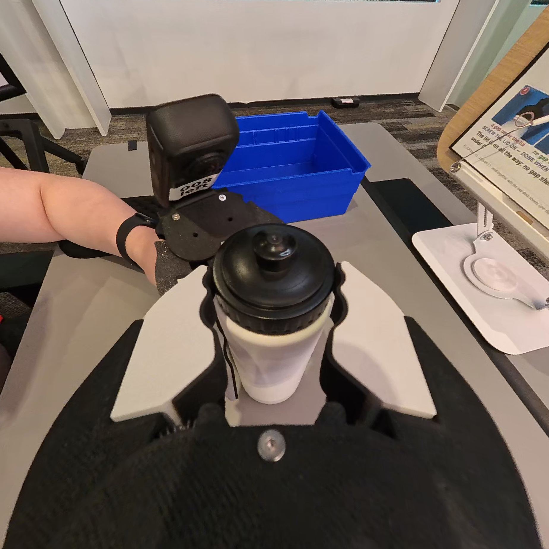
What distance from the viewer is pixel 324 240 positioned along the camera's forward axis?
42.0 centimetres

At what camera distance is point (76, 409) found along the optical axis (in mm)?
60

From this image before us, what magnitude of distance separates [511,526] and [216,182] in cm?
54.1

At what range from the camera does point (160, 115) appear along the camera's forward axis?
0.359 feet

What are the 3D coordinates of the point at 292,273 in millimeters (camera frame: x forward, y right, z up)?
(115, 9, 0)

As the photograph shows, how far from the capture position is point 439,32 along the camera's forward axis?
2.44 metres

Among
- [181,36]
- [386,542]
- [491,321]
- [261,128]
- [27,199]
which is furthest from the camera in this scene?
[181,36]

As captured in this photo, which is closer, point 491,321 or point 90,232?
point 90,232

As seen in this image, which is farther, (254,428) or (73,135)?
(73,135)

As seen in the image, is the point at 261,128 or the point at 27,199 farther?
the point at 261,128

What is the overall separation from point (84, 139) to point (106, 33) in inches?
32.10

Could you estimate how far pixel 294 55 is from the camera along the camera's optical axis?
2310 mm

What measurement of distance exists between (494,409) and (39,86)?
3.10m

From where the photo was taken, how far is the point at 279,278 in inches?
4.46

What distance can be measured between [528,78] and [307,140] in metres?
0.34

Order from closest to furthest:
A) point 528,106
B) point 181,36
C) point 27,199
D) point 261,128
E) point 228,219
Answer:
1. point 228,219
2. point 528,106
3. point 27,199
4. point 261,128
5. point 181,36

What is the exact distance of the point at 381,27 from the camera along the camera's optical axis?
90.66 inches

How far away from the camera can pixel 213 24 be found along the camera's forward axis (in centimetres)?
203.1

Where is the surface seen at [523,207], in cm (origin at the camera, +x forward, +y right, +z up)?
(25.4, 26.6, 7.0)

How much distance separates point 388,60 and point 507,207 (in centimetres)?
325.5

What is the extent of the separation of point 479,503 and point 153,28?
2959 mm

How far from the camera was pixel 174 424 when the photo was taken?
2.49 inches

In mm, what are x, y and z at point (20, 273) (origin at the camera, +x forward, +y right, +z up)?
(476, -504, 1)
